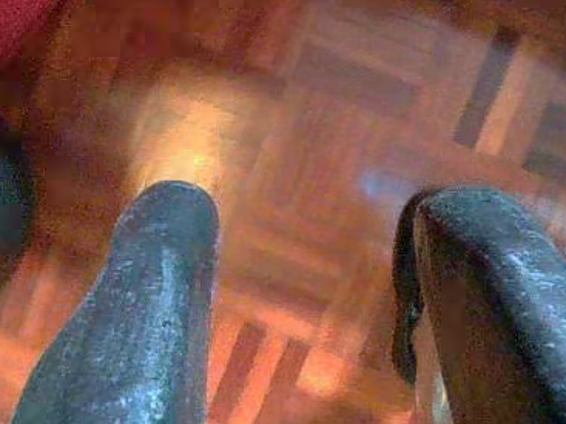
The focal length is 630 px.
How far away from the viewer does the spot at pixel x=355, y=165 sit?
The distance from the camera to the spot at pixel x=355, y=165 is 25.2 in.
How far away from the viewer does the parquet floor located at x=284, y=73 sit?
The distance from the camera to the parquet floor located at x=284, y=73 is 24.8 in.
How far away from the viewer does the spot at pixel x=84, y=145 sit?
The distance from the camera to the spot at pixel x=84, y=145 is 25.2 in.
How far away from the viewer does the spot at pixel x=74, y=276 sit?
The distance from the camera to the spot at pixel x=74, y=276 is 25.8 in.
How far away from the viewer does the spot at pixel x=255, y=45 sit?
The distance from the camera to the spot at pixel x=255, y=45 is 24.6 in.
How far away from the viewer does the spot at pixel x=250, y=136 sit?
The distance from the camera to the spot at pixel x=250, y=136 is 25.1 in.
